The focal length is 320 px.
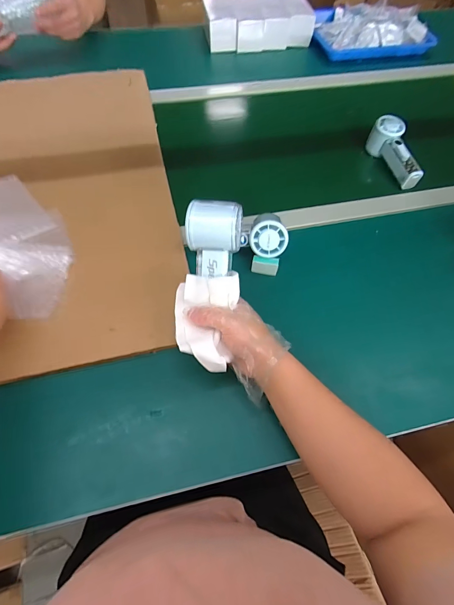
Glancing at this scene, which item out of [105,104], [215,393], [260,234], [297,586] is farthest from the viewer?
[105,104]

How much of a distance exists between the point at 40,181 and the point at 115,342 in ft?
1.251

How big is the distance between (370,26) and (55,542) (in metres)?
1.690

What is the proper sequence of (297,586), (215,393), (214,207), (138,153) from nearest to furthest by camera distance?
1. (297,586)
2. (214,207)
3. (215,393)
4. (138,153)

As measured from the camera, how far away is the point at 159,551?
0.245 metres

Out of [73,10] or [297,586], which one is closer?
[297,586]

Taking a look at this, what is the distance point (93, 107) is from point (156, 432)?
708 mm

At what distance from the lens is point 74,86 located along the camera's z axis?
29.45 inches

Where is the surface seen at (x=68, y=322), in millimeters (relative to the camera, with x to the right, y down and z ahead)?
(-223, 28, 451)

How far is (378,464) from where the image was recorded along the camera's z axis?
1.078 ft

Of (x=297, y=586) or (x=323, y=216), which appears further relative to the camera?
(x=323, y=216)

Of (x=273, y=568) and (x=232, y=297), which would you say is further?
(x=232, y=297)

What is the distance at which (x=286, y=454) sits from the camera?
38.0cm

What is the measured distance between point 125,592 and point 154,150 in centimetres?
67.3

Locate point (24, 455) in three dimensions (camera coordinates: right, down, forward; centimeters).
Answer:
(-23.9, 18.1, 37.8)

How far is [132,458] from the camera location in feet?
1.268

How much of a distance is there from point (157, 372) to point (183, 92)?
0.671 meters

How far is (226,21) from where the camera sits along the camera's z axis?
825mm

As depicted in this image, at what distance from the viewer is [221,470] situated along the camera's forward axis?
14.91 inches

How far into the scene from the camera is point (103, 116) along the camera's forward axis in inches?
27.59

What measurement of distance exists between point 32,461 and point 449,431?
859 mm

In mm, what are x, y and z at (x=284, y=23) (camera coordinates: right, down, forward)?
(152, -736, 843)

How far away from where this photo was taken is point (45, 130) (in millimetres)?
677
